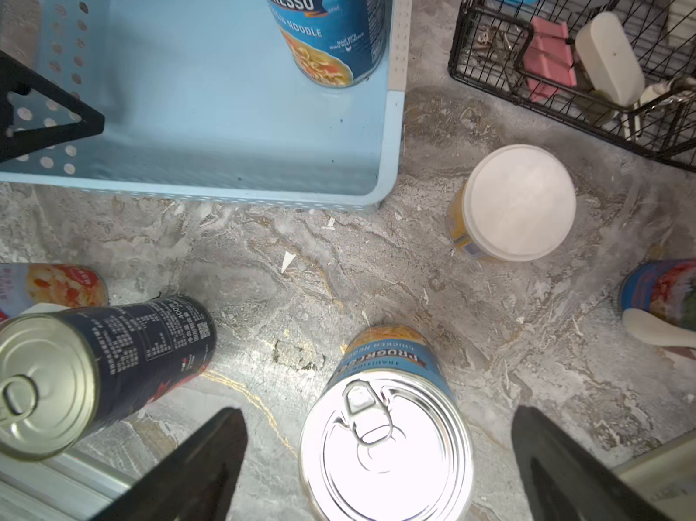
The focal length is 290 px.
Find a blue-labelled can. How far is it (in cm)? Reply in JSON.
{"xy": [385, 432], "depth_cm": 14.1}
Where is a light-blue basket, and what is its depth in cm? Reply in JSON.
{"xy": [224, 127], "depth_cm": 26.8}
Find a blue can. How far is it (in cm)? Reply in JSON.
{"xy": [332, 29], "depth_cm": 19.4}
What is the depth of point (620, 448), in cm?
23.9
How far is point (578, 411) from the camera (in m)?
0.24
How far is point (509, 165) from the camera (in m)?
0.18
